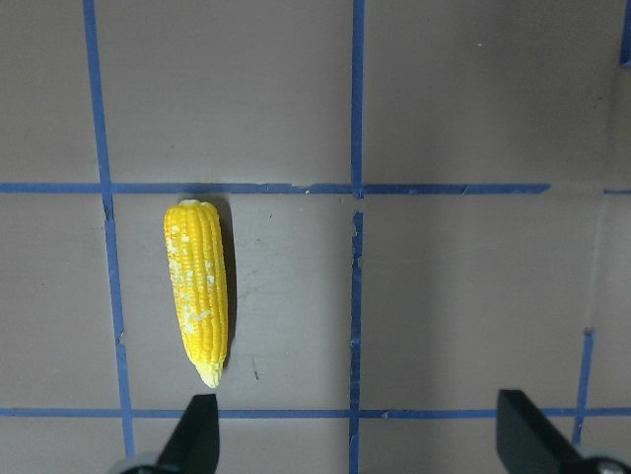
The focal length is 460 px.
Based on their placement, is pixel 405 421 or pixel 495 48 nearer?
pixel 495 48

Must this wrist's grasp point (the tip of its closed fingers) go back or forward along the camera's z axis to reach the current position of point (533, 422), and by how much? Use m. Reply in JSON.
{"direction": "back", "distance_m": 0.038}

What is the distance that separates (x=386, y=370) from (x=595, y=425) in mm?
238

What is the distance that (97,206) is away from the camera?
17.49 inches

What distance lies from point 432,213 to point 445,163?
0.049 meters

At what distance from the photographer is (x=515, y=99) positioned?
1.382 ft

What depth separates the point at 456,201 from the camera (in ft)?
1.453

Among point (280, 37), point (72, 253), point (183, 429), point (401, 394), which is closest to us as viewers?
point (183, 429)

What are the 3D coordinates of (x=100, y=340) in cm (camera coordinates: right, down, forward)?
(-22.7, 10.5, 47.5)

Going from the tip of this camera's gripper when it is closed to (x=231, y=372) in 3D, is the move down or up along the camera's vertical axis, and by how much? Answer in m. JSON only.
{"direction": "down", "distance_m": 0.084}

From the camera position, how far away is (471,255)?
455 millimetres

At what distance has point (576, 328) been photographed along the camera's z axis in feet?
1.547

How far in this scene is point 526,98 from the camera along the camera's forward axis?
421mm

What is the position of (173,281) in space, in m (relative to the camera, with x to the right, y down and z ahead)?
(-0.137, 0.040, 0.431)

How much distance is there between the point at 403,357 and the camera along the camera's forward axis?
480 millimetres

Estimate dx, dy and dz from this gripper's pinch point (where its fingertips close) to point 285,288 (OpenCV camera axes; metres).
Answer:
(-0.046, -0.007, 0.303)

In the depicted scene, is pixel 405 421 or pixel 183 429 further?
pixel 405 421

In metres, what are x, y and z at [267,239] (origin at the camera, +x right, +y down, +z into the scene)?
(-0.050, 0.001, 0.452)

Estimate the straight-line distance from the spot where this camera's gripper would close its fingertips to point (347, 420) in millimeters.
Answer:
364

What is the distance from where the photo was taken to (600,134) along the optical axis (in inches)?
16.87

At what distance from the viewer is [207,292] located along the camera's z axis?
0.430 metres

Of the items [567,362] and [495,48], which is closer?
[495,48]

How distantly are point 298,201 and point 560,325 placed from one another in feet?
0.977

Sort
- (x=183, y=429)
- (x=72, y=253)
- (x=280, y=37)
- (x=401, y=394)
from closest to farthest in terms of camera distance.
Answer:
(x=183, y=429), (x=280, y=37), (x=72, y=253), (x=401, y=394)

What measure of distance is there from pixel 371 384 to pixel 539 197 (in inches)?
10.01

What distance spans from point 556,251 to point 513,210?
2.44 inches

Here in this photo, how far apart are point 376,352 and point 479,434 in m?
0.152
